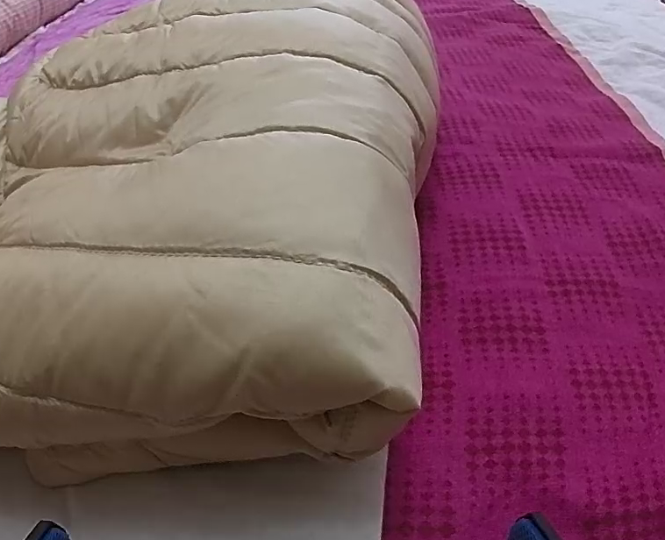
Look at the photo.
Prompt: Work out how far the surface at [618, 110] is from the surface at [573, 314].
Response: 21.5cm

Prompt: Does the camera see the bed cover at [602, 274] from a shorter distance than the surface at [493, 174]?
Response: yes

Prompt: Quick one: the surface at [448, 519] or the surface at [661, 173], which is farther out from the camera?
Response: the surface at [661, 173]

